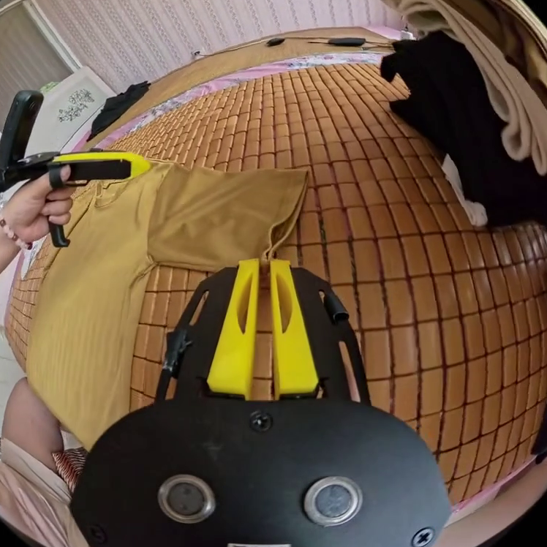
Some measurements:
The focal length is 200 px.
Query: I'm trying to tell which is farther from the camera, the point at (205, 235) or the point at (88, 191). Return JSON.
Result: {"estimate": "point at (88, 191)"}
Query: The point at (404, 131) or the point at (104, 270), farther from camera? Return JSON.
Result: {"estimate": "point at (104, 270)"}
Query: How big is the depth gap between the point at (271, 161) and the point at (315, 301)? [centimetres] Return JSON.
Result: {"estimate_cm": 17.7}
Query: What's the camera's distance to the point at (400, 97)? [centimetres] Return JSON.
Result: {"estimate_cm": 26.4}
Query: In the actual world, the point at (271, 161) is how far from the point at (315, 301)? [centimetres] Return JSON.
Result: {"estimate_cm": 24.8}
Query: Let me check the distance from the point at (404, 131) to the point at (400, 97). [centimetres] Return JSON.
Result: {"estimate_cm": 14.1}
